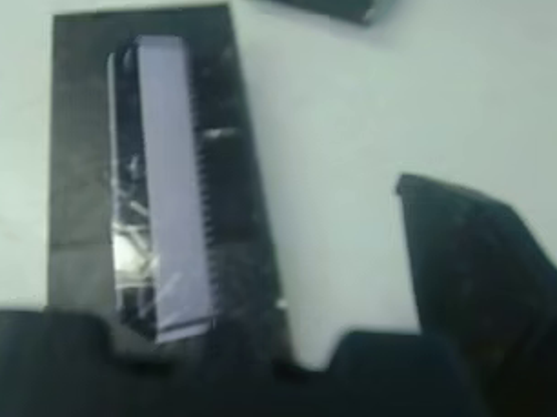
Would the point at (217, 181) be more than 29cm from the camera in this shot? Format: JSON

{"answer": false}

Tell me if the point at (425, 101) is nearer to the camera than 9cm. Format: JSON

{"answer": false}

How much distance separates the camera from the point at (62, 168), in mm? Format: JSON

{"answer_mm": 132}

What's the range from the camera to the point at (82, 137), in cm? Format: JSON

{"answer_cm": 13.7}

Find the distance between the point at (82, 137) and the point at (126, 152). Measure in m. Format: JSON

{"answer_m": 0.013}

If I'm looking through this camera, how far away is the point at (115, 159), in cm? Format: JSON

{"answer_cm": 13.4}

